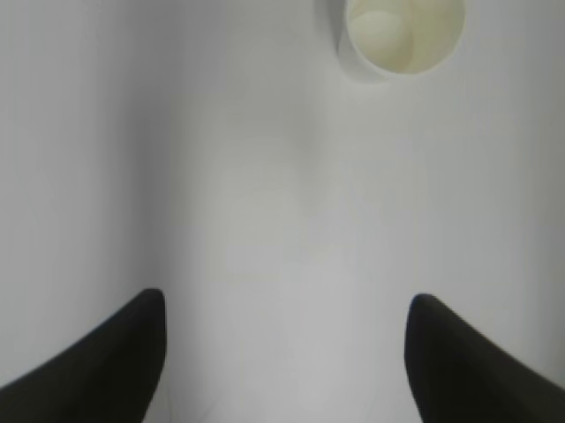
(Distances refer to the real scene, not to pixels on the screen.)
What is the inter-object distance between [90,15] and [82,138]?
0.10 metres

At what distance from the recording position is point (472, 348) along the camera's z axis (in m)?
0.09

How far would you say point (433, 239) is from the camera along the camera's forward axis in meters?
0.36

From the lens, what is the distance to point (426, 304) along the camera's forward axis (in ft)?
0.36

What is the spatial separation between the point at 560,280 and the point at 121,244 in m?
0.36

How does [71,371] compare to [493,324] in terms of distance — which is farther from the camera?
[493,324]

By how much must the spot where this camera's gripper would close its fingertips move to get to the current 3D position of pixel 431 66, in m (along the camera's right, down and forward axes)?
(0.090, -0.113, 0.151)

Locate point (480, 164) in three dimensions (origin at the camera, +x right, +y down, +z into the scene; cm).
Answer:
(16.1, -2.7, 35.6)

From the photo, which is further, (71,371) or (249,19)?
(249,19)

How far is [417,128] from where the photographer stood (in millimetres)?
353

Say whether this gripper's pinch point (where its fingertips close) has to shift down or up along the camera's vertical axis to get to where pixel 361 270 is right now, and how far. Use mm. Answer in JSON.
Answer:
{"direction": "down", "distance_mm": 29}

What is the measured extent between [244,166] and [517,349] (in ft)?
0.90

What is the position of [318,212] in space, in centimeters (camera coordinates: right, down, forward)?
(2.9, 1.3, 35.6)

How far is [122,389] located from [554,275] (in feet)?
1.24

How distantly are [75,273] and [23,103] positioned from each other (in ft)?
0.46

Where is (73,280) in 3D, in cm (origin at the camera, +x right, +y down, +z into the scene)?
(-16.9, 6.8, 35.4)

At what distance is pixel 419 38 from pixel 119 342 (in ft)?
1.05

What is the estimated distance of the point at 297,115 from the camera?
350 millimetres

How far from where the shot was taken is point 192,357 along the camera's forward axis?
36.1 centimetres

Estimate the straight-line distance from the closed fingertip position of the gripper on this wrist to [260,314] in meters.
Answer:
0.25

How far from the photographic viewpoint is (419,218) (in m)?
0.36

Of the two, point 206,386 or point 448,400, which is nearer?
point 448,400

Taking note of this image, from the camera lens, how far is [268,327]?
361 mm

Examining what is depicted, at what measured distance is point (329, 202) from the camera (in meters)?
0.36

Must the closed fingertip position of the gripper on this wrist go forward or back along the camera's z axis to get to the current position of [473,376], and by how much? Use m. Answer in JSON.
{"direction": "back", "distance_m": 0.037}
